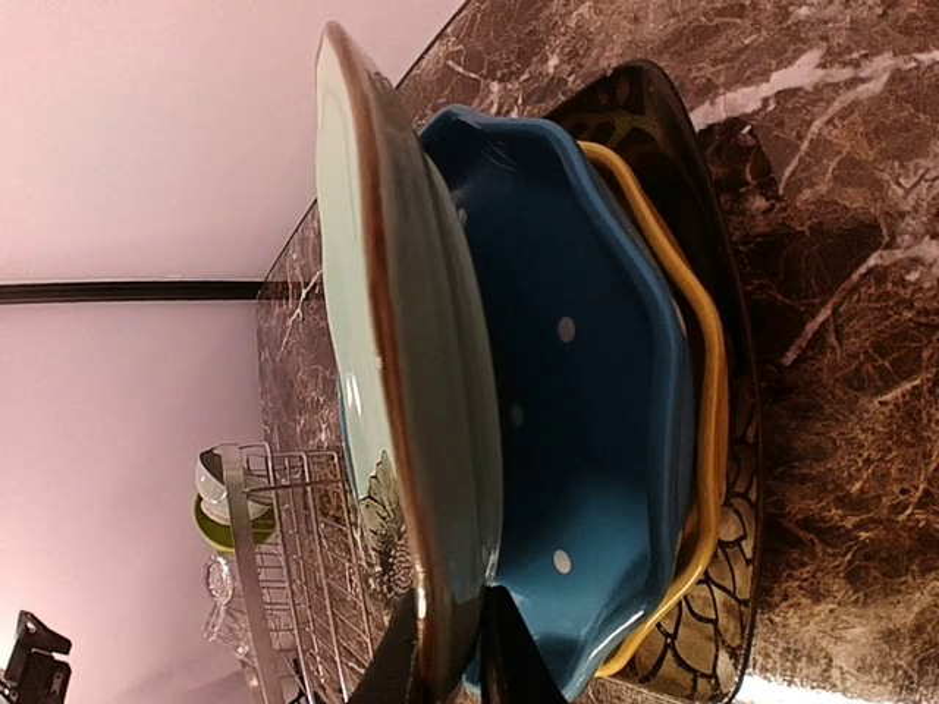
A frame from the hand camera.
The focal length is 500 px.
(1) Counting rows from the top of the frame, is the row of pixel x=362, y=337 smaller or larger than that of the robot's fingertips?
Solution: smaller
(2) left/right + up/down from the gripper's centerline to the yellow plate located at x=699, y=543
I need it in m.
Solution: right 0.052 m and up 0.010 m
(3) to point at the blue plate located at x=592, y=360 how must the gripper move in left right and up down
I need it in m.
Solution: right 0.031 m and up 0.036 m
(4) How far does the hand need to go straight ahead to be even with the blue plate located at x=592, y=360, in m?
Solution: around 0.040 m
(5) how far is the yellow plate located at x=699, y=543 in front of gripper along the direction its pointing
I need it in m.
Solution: around 0.005 m
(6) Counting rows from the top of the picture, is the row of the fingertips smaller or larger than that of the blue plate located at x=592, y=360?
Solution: larger
